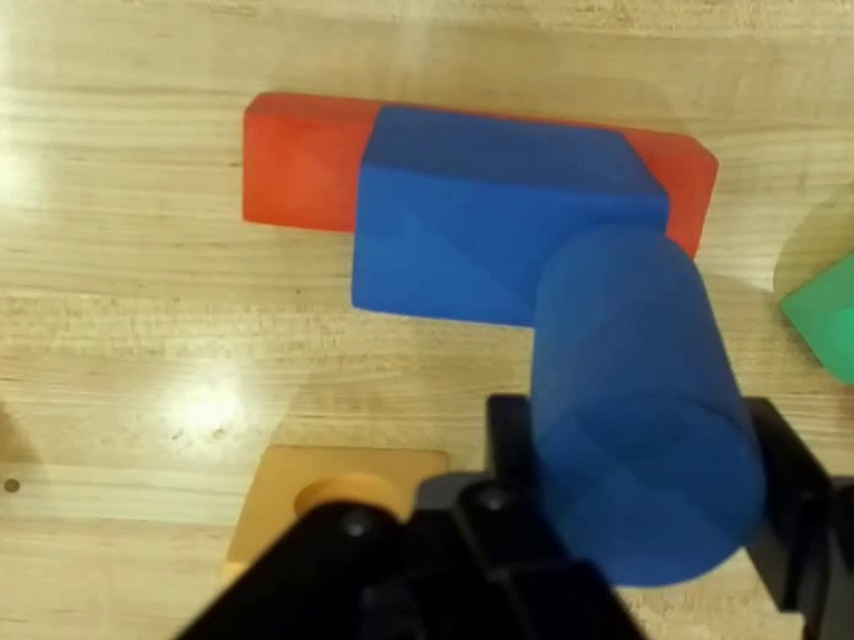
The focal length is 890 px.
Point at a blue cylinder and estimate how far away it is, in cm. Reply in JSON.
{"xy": [646, 445], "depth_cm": 14.1}
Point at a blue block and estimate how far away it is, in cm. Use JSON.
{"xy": [484, 186], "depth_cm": 20.6}
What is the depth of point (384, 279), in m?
0.217
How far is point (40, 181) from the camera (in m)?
0.322
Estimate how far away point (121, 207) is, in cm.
32.5
